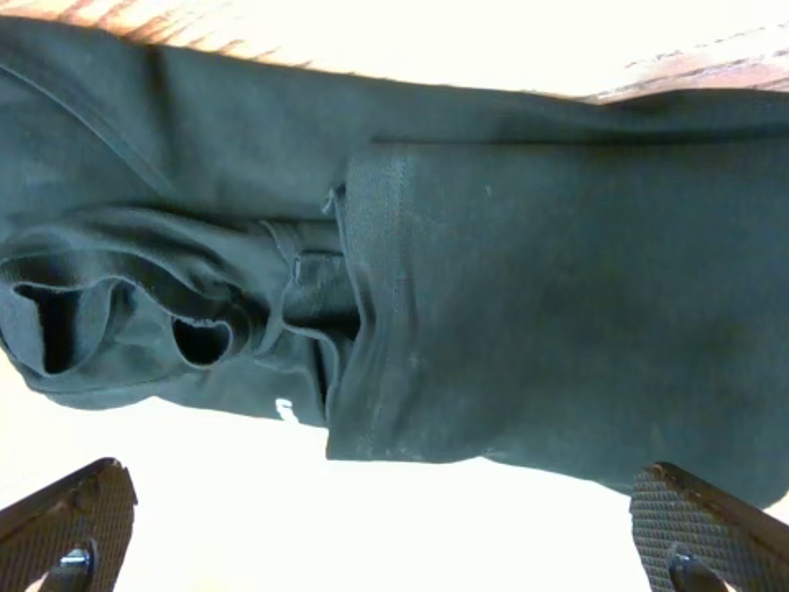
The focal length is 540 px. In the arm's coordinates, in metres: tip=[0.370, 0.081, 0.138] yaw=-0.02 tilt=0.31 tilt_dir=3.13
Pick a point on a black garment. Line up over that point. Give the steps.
Black garment: at (574, 293)
Where the gripper would land: (486, 252)
Offset right in the image: about 0.034 m
Offset up in the image: about -0.013 m
Image right, in the arm's axes = (cos(yaw), sin(yaw)) = (cos(-0.02), sin(-0.02)) = (1.000, -0.020)
Image up, in the arm's axes = (-sin(yaw), cos(yaw)) = (0.020, 1.000)
Move = offset right * image right + offset up * image up = 0.034 * (1.000, -0.020) + (-0.013) * (0.020, 1.000) = (0.034, -0.014) m
Target = tip + move = (0.370, 0.081) + (0.034, -0.014) = (0.404, 0.067) m
Length of the move = sqrt(0.034^2 + (-0.014)^2) = 0.037 m
Already lined up (within 0.02 m)? 0.037 >= 0.02, so no
